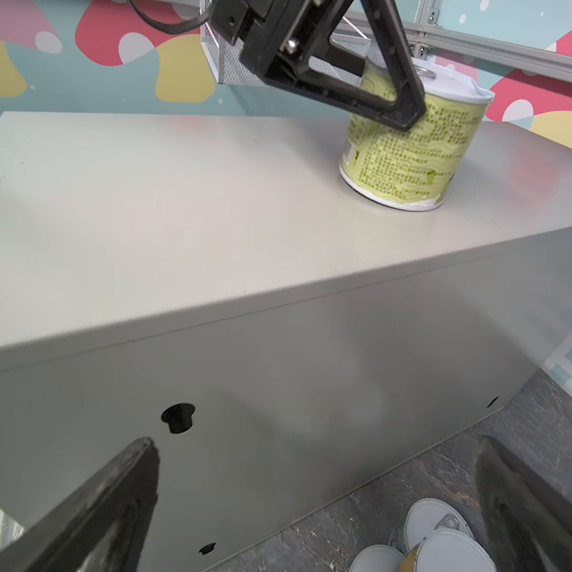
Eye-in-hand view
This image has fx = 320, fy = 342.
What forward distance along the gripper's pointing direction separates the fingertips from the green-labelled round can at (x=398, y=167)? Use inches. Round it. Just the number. 5
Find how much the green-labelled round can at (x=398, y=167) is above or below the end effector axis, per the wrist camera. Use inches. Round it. up by 2
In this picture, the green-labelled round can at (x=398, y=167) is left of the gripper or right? right
